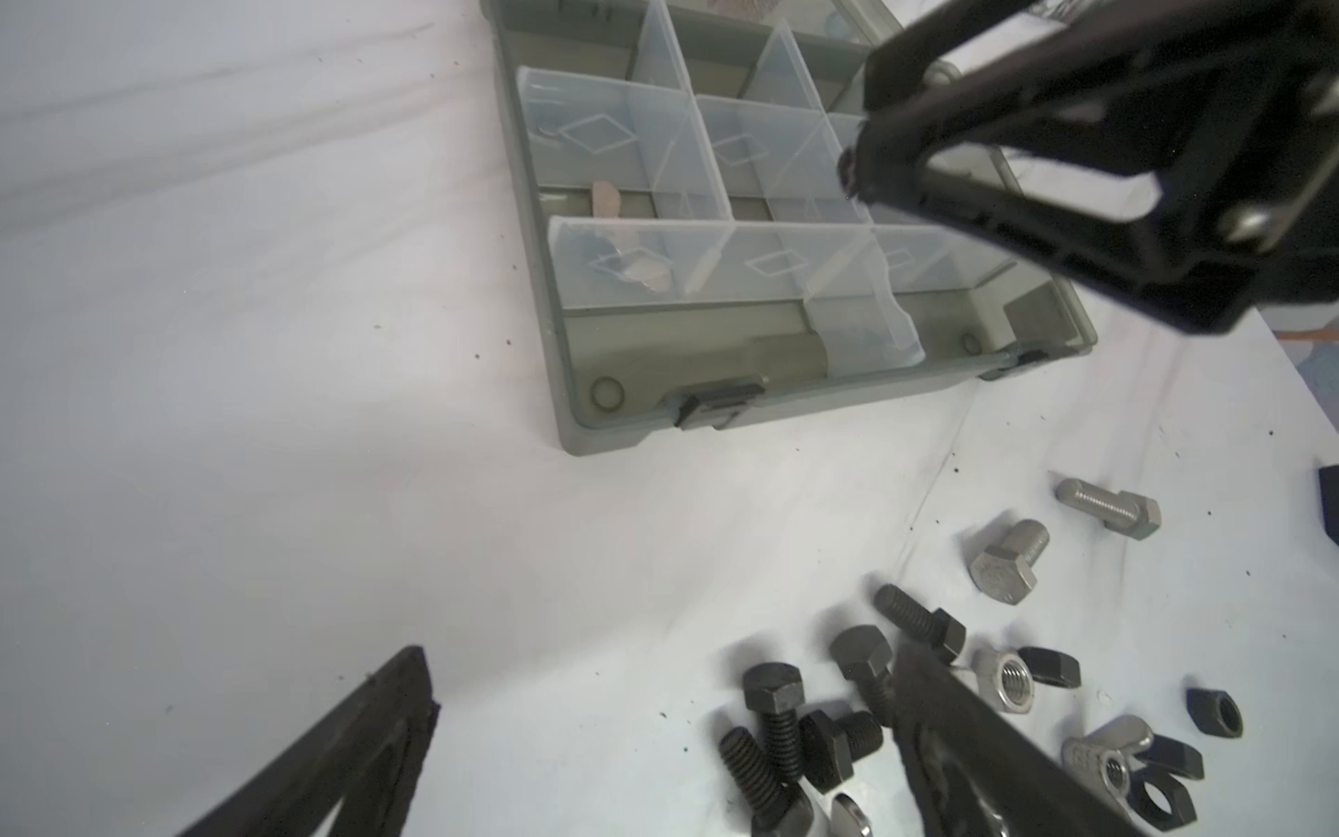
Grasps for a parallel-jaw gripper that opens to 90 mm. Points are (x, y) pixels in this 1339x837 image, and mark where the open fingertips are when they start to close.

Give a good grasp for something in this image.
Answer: [[891, 656], [918, 573]]

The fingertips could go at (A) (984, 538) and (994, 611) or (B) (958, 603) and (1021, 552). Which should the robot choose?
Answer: B

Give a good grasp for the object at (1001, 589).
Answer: [[971, 502], [1008, 658]]

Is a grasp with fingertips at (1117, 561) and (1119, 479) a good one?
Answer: Yes

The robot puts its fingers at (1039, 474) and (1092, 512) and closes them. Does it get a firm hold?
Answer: No

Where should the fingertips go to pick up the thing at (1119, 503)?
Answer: [[1044, 478], [1144, 547]]

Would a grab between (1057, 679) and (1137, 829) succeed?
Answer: No

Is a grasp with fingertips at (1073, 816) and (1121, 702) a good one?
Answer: Yes

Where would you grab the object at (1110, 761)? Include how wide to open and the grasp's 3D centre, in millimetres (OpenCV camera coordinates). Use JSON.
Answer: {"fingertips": [[1062, 797], [1126, 712]], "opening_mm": 65, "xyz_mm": [207, 154, 223]}

